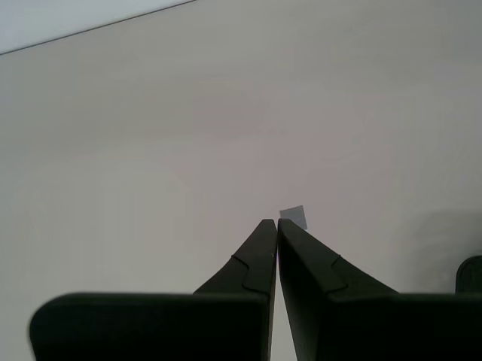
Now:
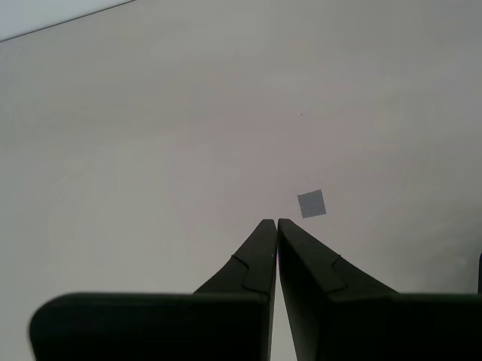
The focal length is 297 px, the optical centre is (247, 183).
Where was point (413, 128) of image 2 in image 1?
[395, 143]
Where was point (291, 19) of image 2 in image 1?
[278, 37]
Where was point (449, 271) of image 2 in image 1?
[430, 284]
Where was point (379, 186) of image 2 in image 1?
[361, 199]
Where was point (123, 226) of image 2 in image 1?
[111, 235]
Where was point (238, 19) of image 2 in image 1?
[227, 35]
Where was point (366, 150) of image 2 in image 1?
[349, 164]
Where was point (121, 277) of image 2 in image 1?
[107, 287]
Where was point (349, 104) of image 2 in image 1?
[333, 118]
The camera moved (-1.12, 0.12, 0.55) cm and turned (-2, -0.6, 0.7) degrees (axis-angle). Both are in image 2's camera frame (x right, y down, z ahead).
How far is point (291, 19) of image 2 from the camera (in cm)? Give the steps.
In image 1: (278, 37)
Lens distortion: small
Corrected for the turn = (278, 37) rotated by (2, 0.6, -0.7) degrees = (280, 23)
Parallax in x = 280 - 291 = -11 px
Pixels from centre = 280 - 247 = 33 px
Depth = (focal length · move right - pixels from centre · move ahead) / parallax = (297 · (-1.12) - 33 · 0.55) / (-11) = (-332.64 - 18.15) / (-11) = -350.79 / (-11) = 31.9 cm
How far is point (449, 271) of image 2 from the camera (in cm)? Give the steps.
In image 1: (430, 284)
Lens distortion: small
Corrected for the turn = (430, 284) rotated by (2, 0.6, -0.7) degrees = (433, 271)
Parallax in x = 433 - 449 = -16 px
Pixels from centre = 433 - 247 = 186 px
Depth = (focal length · move right - pixels from centre · move ahead) / parallax = (297 · (-1.12) - 186 · 0.55) / (-16) = (-332.64 - 102.3) / (-16) = -434.94 / (-16) = 27.2 cm
